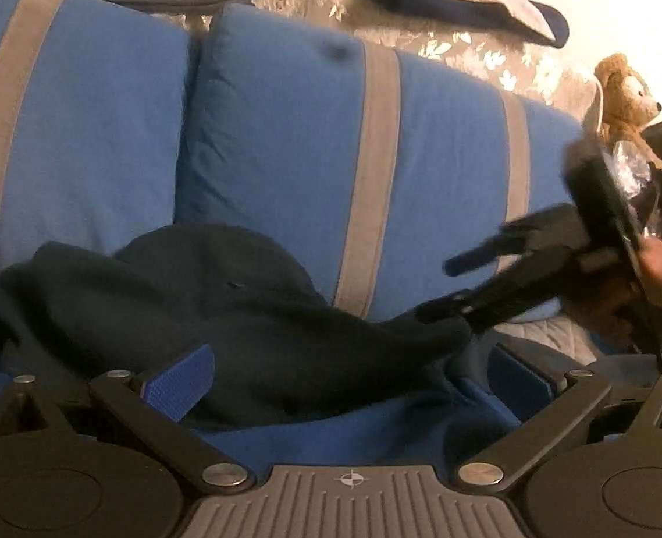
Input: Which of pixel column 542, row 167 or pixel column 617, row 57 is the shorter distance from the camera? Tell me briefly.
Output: Pixel column 542, row 167.
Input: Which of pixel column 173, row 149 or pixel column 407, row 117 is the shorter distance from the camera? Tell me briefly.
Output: Pixel column 173, row 149.
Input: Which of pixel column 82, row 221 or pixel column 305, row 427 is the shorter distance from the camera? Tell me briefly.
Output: Pixel column 305, row 427.
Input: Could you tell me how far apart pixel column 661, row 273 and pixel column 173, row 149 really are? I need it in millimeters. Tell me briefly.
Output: roughly 430 millimeters
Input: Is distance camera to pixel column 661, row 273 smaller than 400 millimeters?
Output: yes
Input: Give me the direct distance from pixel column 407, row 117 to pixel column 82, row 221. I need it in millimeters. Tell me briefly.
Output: ~339 millimeters
